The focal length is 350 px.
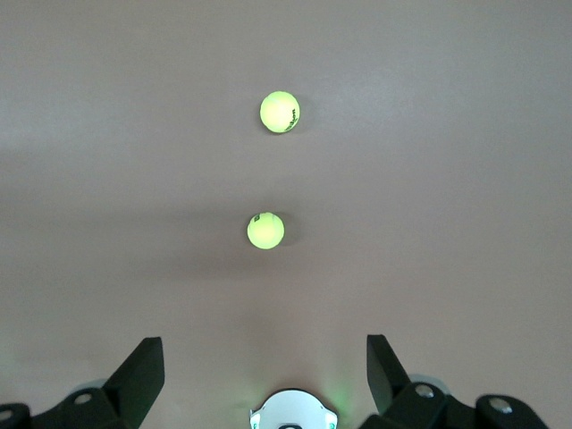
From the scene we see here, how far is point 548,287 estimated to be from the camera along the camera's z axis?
67.2cm

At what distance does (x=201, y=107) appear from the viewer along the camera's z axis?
632 mm

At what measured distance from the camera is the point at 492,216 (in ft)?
2.128

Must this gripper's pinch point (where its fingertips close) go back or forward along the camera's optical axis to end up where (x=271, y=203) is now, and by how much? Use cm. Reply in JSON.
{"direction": "forward", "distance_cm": 49.9}

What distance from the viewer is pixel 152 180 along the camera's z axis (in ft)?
2.179

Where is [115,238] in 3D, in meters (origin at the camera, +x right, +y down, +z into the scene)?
(-0.346, 0.045, 0.692)

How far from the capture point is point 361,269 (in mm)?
682

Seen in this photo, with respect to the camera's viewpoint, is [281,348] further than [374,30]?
Yes

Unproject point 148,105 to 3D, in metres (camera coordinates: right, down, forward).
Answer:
(-0.257, -0.203, 0.635)

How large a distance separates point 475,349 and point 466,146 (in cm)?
41.6

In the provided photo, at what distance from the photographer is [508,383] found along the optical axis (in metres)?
0.720

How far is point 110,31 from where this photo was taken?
0.611 m

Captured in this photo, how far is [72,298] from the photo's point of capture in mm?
724

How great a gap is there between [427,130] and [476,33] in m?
0.177

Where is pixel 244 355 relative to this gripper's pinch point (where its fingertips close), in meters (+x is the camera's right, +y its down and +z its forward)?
(-0.082, 0.237, 0.570)

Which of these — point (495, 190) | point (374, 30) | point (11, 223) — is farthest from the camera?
point (11, 223)

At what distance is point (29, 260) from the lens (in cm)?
71.0

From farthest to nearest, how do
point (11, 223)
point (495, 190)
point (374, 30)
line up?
point (11, 223), point (495, 190), point (374, 30)

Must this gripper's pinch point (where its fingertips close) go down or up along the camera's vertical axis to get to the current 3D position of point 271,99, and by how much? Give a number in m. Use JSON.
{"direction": "up", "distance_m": 0.253}

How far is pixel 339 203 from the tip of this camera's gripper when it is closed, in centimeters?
51.2

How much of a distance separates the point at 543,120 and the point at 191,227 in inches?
26.62

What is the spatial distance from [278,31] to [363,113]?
20.5 cm

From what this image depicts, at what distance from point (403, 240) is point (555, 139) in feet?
1.052

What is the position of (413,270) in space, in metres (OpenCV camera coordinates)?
(0.246, 0.107, 0.678)

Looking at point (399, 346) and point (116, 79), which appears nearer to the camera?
point (116, 79)

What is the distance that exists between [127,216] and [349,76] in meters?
0.499
